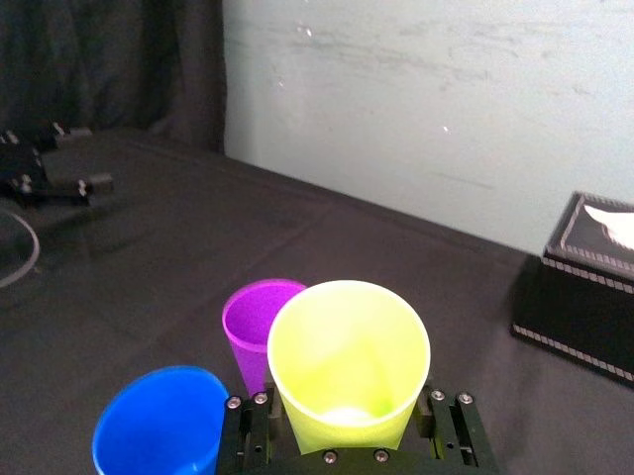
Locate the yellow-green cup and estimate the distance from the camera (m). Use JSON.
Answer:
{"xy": [349, 358], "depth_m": 0.180}

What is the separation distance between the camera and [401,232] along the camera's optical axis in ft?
1.615

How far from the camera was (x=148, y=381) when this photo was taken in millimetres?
210

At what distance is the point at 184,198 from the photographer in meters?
0.565

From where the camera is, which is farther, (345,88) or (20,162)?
(345,88)

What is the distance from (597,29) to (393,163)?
1.261 ft

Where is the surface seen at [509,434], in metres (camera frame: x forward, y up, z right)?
(0.270, -0.134, 0.132)

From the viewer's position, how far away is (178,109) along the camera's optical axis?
0.889 metres

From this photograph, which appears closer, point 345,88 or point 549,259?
point 549,259

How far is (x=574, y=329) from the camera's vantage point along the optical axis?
30.6 centimetres

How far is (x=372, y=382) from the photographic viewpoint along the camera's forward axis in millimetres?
181

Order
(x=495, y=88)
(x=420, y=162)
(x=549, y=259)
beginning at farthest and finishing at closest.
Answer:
(x=420, y=162) > (x=495, y=88) > (x=549, y=259)

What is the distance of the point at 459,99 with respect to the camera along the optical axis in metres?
0.676

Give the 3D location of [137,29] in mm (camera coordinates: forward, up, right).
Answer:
(763, 425, -363)

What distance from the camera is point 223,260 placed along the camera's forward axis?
0.439 m

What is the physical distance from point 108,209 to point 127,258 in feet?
0.451

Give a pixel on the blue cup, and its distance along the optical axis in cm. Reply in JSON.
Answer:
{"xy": [158, 433], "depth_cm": 22.6}

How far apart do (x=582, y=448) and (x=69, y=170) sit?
0.757 meters

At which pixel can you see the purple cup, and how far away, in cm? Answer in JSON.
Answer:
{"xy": [256, 326], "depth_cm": 28.7}

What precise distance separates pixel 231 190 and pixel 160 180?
124mm
